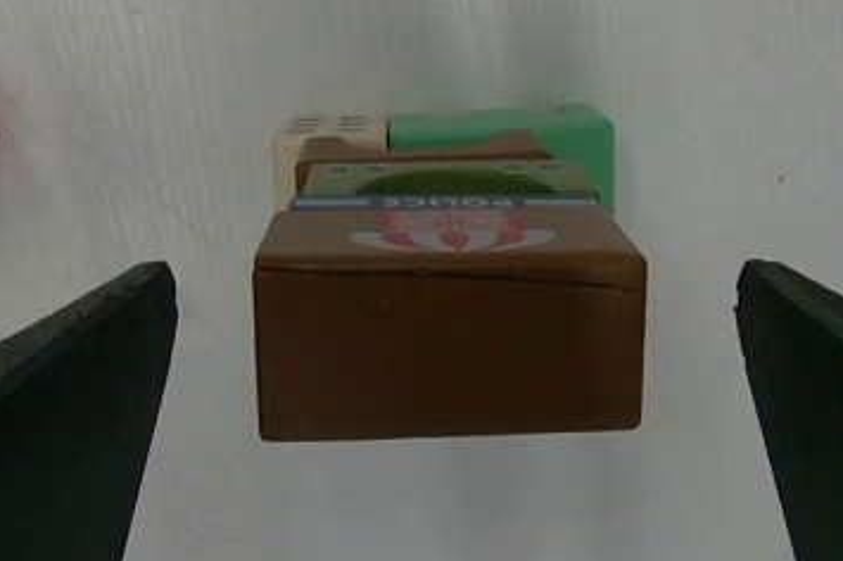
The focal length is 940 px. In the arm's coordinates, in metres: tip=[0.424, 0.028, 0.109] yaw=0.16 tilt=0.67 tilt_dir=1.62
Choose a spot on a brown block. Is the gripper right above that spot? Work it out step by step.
Brown block: pixel (452, 343)
Going straight down, the gripper lands at: (461, 255)
Offset right in the picture ≈ -0.002 m
Offset up in the picture ≈ -0.009 m
Picture right, in the arm's axes = (cos(yaw), sin(yaw)) = (cos(0.16), sin(0.16)) = (0.987, 0.159)
Picture up, in the arm's axes = (-sin(yaw), cos(yaw)) = (-0.159, 0.987)
Move = offset right × picture right + offset up × picture up = -0.002 × (0.987, 0.159) + (-0.009) × (-0.159, 0.987) = (-0.001, -0.009) m
Target = tip + move = (0.424, 0.028) + (-0.001, -0.009) = (0.423, 0.019) m
Distance to move = √((-0.001)² + (-0.009)²) = 0.009 m
Lined up (within 0.02 m)? 0.009 < 0.02, so yes
